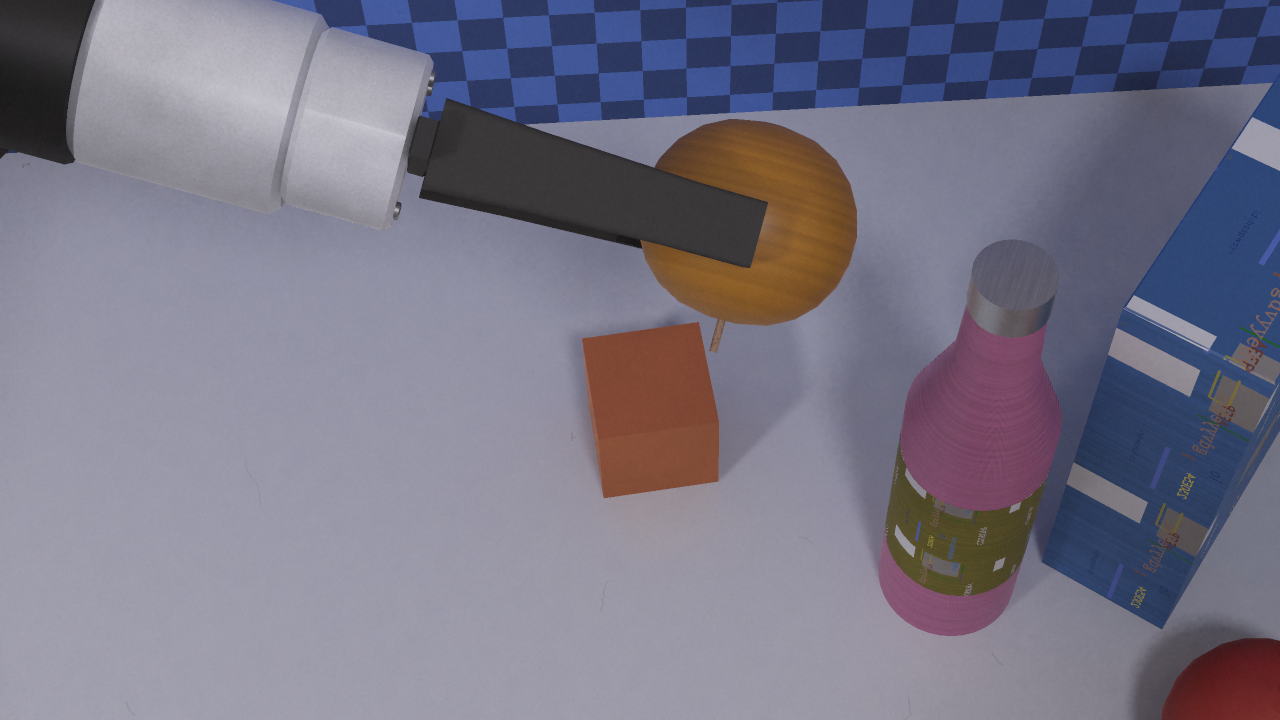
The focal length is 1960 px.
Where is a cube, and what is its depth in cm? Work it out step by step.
Position in the image: (652, 409)
Opposite edges: (641, 330), (664, 488)
Apparent size = √((664 − 641)² + (488 − 330)²) = 160 px
Physical size ≈ 7.3 cm
Depth = focal length × physical size / apparent size = 1960 × 7.3 / 160 = 89.4 cm
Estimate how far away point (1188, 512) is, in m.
0.772
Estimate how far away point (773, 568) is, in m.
0.873
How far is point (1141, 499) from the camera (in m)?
0.786
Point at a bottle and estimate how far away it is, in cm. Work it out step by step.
Position in the image: (975, 451)
Opposite edges: (902, 424), (1055, 450)
Apparent size = √((1055 − 902)² + (450 − 424)²) = 155 px
Physical size ≈ 5.8 cm
Depth = focal length × physical size / apparent size = 1960 × 5.8 / 155 = 73.3 cm
